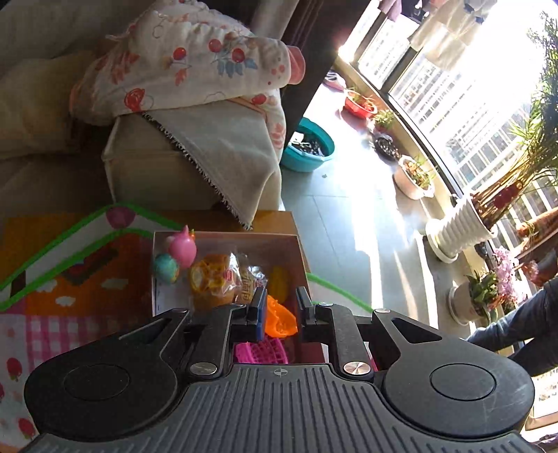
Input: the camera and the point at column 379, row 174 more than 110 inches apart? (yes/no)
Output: No.
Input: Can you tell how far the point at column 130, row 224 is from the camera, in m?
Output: 0.344
